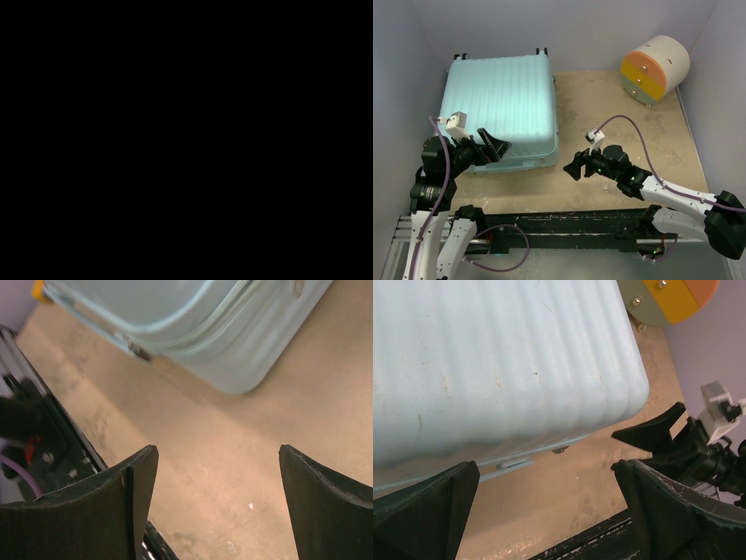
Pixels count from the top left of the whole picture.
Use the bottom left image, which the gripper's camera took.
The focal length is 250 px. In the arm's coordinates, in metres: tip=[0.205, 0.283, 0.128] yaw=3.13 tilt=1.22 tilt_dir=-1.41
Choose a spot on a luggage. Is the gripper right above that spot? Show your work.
Luggage: pixel (202, 327)
Where the gripper would land: (269, 470)
Error right in the image: about -0.001 m
Error up in the image: about 0.071 m
Image right, in the arm's axes = (cos(yaw), sin(yaw)) = (cos(3.13), sin(3.13)) = (-1.000, 0.012)
Image up, in the arm's axes = (-sin(yaw), cos(yaw)) = (-0.012, -1.000)
Move = error right * image right + error up * image up = -0.001 * (-1.000, 0.012) + 0.071 * (-0.012, -1.000) = (0.000, -0.071) m
New position = tip + move = (0.205, 0.283) + (0.000, -0.071) = (0.205, 0.212) m
Length of the move = sqrt(0.000^2 + (-0.071)^2) = 0.071 m
Lined up (within 0.02 m)? 0.071 >= 0.02, so no
